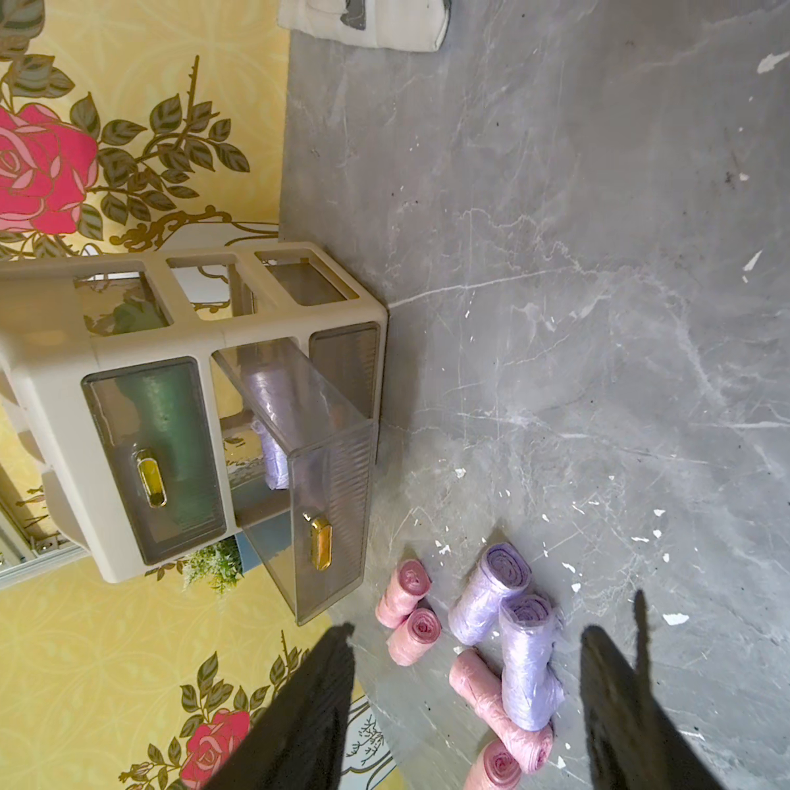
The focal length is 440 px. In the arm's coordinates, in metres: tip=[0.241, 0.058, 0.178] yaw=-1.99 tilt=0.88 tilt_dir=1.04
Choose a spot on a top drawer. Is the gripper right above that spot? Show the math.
Top drawer: pixel (158, 446)
Spot straight below the gripper: (761, 422)
Gap right in the image: about -0.322 m
Gap up in the image: about -0.074 m
Image right, in the arm's axes = (cos(yaw), sin(yaw)) = (cos(-1.99), sin(-1.99)) = (-0.407, -0.913)
Image up, in the arm's axes = (-sin(yaw), cos(yaw)) = (0.913, -0.407)
Move = gap right * image right + gap up * image up = -0.322 * (-0.407, -0.913) + (-0.074) * (0.913, -0.407) = (0.063, 0.324) m
Goal = tip + move = (0.241, 0.058) + (0.063, 0.324) = (0.304, 0.382) m
Distance to move = sqrt(0.063^2 + 0.324^2) = 0.330 m
Lined up (within 0.02 m)? 0.330 >= 0.02, so no
